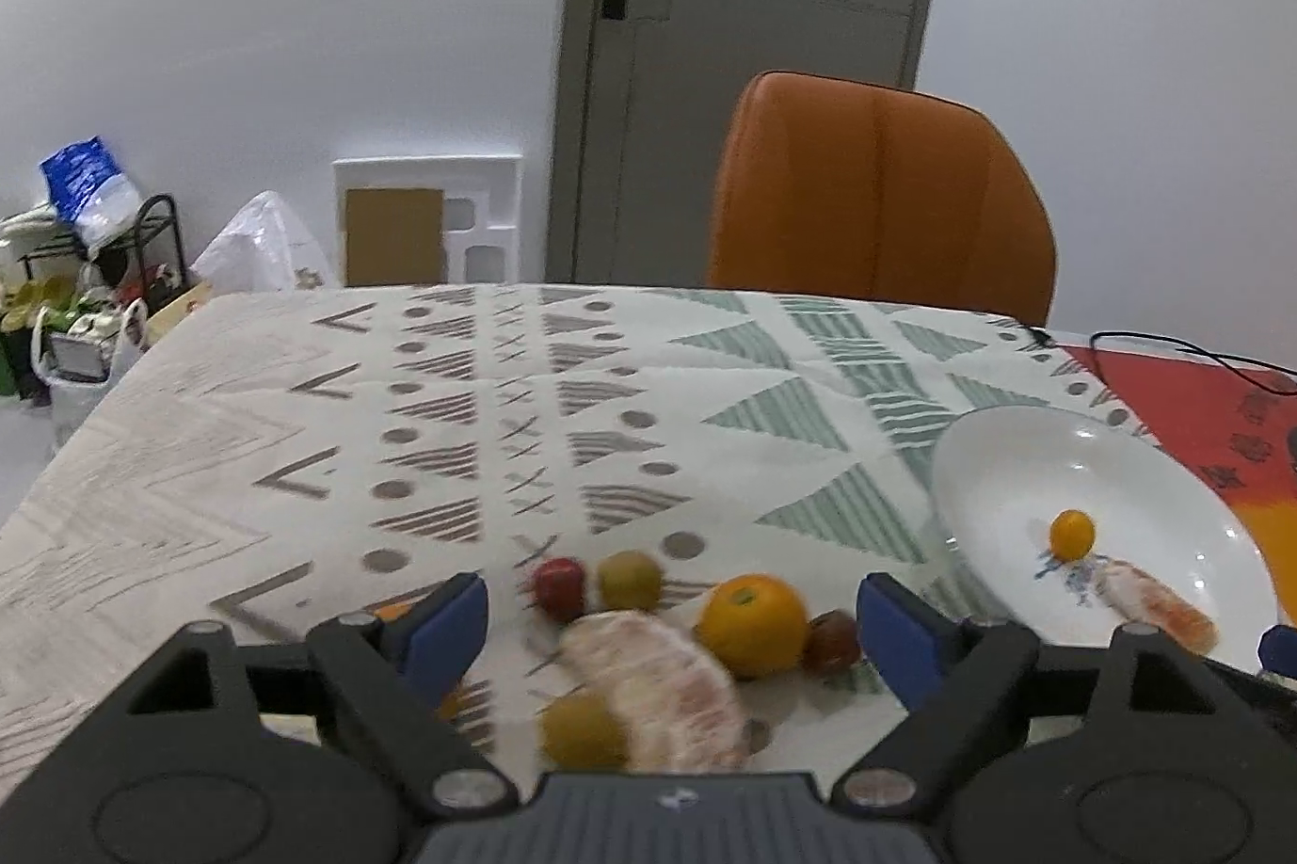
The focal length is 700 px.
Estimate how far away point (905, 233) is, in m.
0.81
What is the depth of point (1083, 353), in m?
0.56
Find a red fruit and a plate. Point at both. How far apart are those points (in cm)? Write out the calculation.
Red fruit: pixel (559, 598), depth ≈ 25.0 cm
Plate: pixel (1009, 466), depth ≈ 35.0 cm
Gap across the image ≈ 22.8 cm
Depth gap = 35.0 - 25.0 = 10.0 cm
Straight-line distance = sqrt(gap across the image^2 + depth gap^2) = sqrt(22.8^2 + 10.0^2) = 24.9 cm
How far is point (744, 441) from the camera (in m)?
0.37
